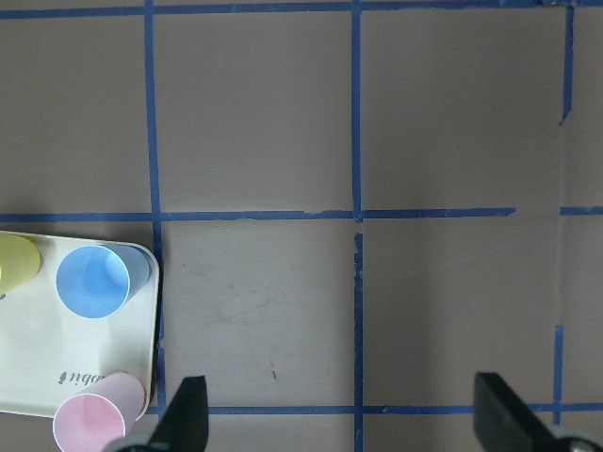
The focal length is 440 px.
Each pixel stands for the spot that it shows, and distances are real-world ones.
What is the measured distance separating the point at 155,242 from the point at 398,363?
32.6cm

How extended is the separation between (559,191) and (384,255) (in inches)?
8.56

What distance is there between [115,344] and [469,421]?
442 millimetres

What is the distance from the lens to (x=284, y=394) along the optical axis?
0.535m

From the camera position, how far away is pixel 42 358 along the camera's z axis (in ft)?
1.745

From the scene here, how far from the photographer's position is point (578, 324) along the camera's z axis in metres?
0.524

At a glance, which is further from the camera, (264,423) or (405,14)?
(264,423)

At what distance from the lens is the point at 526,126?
508 mm

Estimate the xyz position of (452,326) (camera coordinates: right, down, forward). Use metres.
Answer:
(0.179, 0.119, 0.526)

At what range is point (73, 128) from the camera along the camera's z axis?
0.514m

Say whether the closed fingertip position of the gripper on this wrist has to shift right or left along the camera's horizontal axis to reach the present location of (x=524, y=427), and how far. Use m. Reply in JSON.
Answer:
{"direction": "right", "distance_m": 0.045}

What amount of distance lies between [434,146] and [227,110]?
0.246m

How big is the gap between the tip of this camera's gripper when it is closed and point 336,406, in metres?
0.409

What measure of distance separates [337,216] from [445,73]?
0.205m

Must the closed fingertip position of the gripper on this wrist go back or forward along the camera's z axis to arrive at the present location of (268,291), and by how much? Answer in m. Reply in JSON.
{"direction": "forward", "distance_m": 0.365}

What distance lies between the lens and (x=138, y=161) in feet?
1.692

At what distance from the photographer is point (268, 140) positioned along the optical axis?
0.512 meters

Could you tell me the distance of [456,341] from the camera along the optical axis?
52.7 centimetres

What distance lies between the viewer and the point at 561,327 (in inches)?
20.66

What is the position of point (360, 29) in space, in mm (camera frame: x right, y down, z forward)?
(65, -228, 502)

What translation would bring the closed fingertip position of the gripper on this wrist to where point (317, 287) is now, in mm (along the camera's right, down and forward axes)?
(3, 15, 364)

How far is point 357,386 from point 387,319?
91 millimetres

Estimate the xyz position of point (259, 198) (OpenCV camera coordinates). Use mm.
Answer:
(-53, -35, 518)
